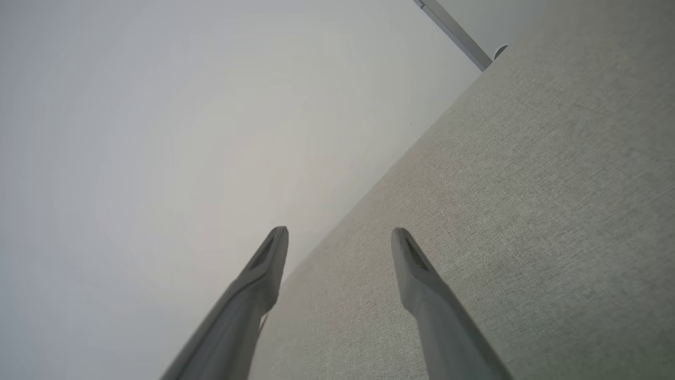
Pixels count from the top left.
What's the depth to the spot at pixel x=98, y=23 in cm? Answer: 47.4 centimeters
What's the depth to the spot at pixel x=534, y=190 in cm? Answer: 17.8 centimeters
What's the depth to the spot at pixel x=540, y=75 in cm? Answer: 23.3 centimeters
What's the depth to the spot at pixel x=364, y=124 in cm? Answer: 57.8 centimeters
